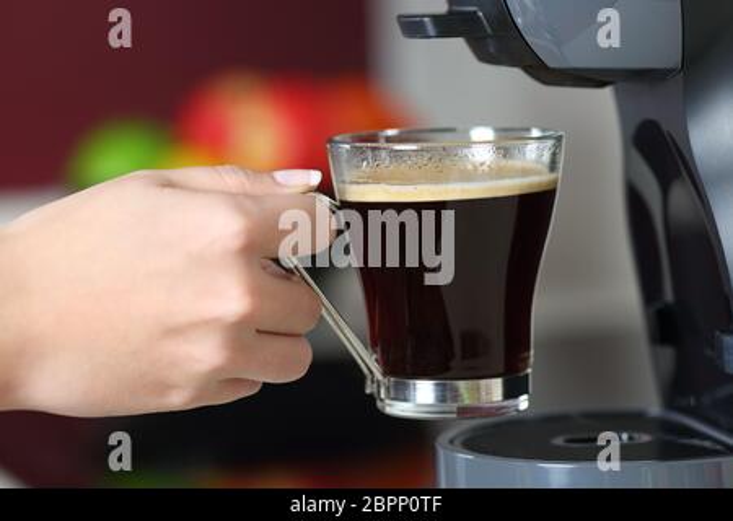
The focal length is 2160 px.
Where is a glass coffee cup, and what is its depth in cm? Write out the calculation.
Pixel: (445, 261)
Edge pixels: (442, 417), (448, 131)
Size in the image = sqrt((448 - 442)^2 + (417 - 131)^2) = 286 px
Real size ≈ 9.3 cm
Distance from the camera = focal length * real size / size in the image = 2160 * 9.3 / 286 = 70.2 cm
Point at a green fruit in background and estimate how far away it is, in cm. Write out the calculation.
Pixel: (118, 152)
Edge pixels: (69, 170), (168, 132)
Size in the image = sqrt((168 - 69)^2 + (170 - 132)^2) = 106 px
Real size ≈ 6.2 cm
Distance from the camera = focal length * real size / size in the image = 2160 * 6.2 / 106 = 126.3 cm
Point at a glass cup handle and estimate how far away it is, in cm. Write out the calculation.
Pixel: (337, 318)
Edge pixels: (315, 194), (372, 391)
Size in the image = sqrt((372 - 315)^2 + (391 - 194)^2) = 205 px
Real size ≈ 6.7 cm
Distance from the camera = focal length * real size / size in the image = 2160 * 6.7 / 205 = 70.6 cm
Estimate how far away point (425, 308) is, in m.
0.708
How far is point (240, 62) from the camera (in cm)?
150.3
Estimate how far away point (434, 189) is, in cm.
69.4
